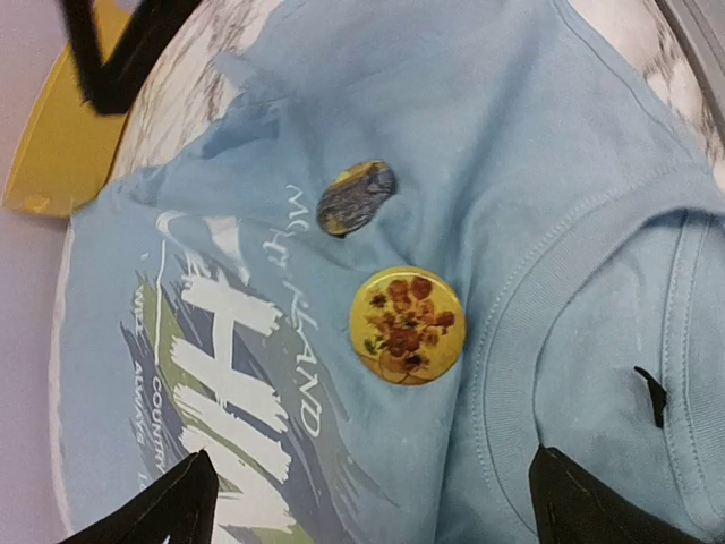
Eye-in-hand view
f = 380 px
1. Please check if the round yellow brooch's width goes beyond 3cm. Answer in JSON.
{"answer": true}
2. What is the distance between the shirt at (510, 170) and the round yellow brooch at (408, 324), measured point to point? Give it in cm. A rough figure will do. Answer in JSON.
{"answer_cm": 8}
